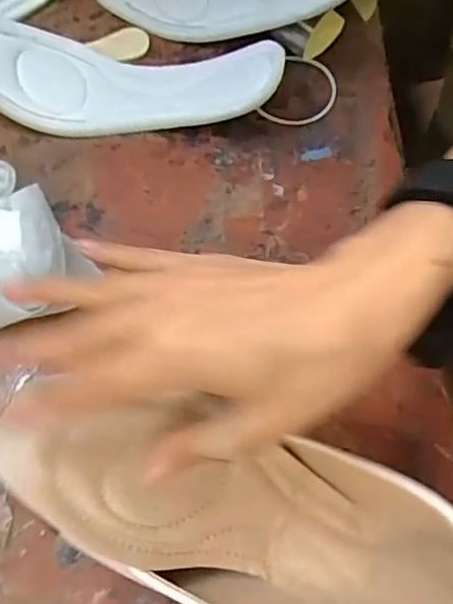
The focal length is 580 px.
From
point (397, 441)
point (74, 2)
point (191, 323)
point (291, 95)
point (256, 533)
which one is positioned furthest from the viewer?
point (74, 2)

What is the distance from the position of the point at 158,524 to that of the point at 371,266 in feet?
0.488

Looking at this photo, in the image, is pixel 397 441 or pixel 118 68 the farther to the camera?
pixel 118 68

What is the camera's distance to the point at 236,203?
0.390 meters

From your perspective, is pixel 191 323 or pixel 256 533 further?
pixel 256 533

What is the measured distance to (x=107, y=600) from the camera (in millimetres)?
289

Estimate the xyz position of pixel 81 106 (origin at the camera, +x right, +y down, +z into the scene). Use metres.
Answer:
(-0.101, -0.136, 0.422)

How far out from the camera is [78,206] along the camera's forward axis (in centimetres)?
39.2

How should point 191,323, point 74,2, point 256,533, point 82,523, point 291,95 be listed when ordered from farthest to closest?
point 74,2 → point 291,95 → point 256,533 → point 82,523 → point 191,323

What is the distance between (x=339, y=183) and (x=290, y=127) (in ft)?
0.188

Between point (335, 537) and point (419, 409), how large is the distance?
0.088m

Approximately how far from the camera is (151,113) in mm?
418

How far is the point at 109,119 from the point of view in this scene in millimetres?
420

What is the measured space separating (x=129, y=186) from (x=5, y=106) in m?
0.105

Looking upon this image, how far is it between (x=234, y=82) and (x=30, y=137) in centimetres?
14.7

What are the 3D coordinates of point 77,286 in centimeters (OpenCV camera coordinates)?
(-6.5, -0.6, 26.0)

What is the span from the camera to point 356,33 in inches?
17.51

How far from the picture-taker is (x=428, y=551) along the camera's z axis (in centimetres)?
27.1

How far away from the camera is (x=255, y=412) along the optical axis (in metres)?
0.216

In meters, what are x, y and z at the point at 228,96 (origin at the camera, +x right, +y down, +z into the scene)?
(0.002, -0.139, 0.402)

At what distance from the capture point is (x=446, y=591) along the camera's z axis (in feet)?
0.861

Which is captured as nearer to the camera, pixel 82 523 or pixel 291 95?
pixel 82 523

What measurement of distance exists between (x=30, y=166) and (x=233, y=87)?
0.486ft
